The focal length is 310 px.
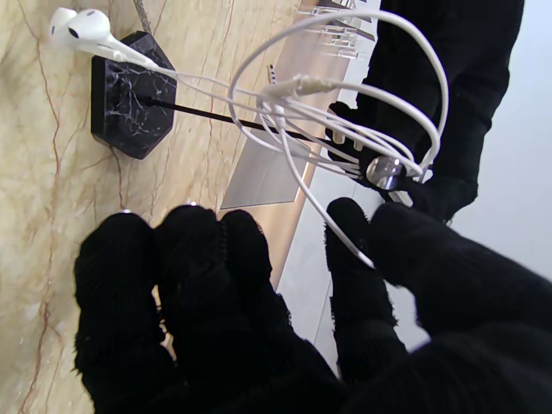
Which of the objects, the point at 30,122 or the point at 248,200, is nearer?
the point at 30,122

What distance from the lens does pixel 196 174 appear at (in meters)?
0.420

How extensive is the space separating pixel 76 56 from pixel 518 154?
0.774m

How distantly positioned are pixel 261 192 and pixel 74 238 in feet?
1.238

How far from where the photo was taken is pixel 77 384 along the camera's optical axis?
0.302 m

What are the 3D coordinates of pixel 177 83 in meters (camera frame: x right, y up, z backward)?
(-0.090, 0.114, -0.293)

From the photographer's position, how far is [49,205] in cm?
21.9

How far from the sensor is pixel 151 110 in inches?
10.58

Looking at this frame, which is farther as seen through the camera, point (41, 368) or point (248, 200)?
point (248, 200)

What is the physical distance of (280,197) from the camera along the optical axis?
23.52 inches

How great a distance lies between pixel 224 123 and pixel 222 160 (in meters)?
0.058

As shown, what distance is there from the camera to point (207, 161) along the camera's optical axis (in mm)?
442

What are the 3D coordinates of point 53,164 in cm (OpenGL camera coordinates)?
(-14.5, 2.8, -21.3)

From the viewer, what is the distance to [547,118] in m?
0.656

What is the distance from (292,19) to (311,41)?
0.108m

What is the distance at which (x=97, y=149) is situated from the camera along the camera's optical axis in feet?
0.805

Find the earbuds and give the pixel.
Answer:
[79, 26]

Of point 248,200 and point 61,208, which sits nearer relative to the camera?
point 61,208
